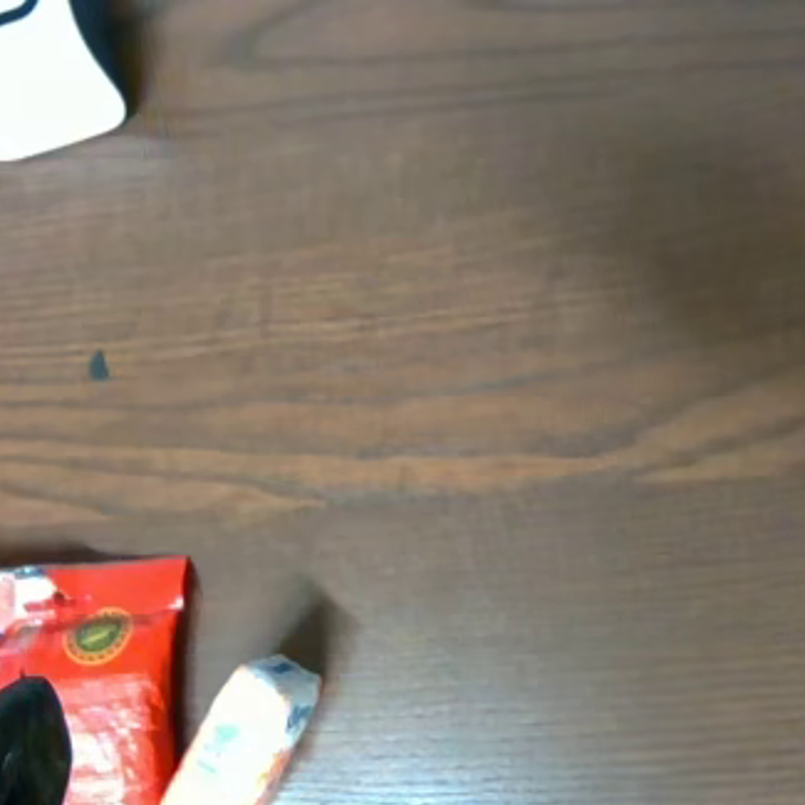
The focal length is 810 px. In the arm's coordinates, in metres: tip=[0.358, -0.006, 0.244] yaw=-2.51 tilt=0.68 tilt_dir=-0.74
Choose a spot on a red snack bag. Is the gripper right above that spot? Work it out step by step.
Red snack bag: at (65, 622)
Going straight down, the gripper lands at: (547, 667)
Error right in the picture ≈ -0.209 m
Error up in the picture ≈ 0.016 m
Picture right, in the arm's axes = (cos(yaw), sin(yaw)) = (cos(-2.51), sin(-2.51)) = (-0.807, -0.590)
Picture up, in the arm's axes = (-sin(yaw), cos(yaw)) = (0.590, -0.807)
Move = error right * picture right + error up * picture up = -0.209 * (-0.807, -0.590) + 0.016 * (0.590, -0.807) = (0.178, 0.110) m
New position = tip + move = (0.358, -0.006) + (0.178, 0.110) = (0.536, 0.104) m
Distance to move = sqrt(0.178^2 + 0.110^2) = 0.209 m
Lined up (within 0.02 m)? 0.209 >= 0.02, so no
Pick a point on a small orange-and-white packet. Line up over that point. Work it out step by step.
Small orange-and-white packet: at (251, 729)
Going straight down, the gripper lands at: (547, 667)
Error right in the picture ≈ -0.109 m
Error up in the picture ≈ -0.023 m
Picture right, in the arm's axes = (cos(yaw), sin(yaw)) = (cos(-2.51), sin(-2.51)) = (-0.807, -0.590)
Picture up, in the arm's axes = (-sin(yaw), cos(yaw)) = (0.590, -0.807)
Move = error right * picture right + error up * picture up = -0.109 * (-0.807, -0.590) + (-0.023) * (0.590, -0.807) = (0.074, 0.083) m
New position = tip + move = (0.358, -0.006) + (0.074, 0.083) = (0.432, 0.077) m
Distance to move = sqrt(0.074^2 + 0.083^2) = 0.111 m
Lined up before the move (within 0.02 m)? 0.111 >= 0.02, so no
